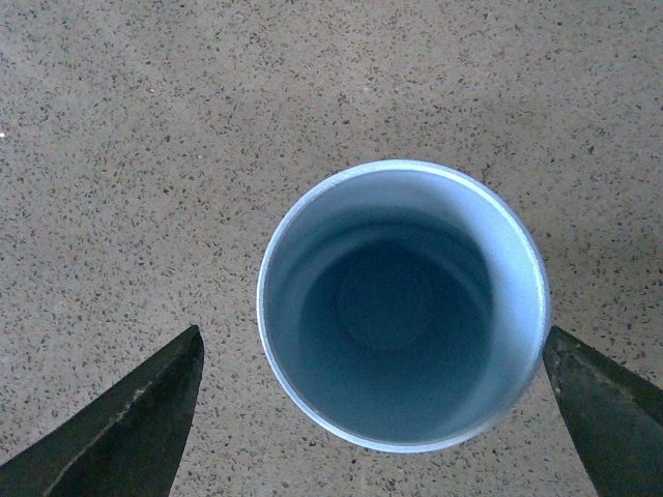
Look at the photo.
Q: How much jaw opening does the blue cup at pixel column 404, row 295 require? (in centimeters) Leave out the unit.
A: 7.5
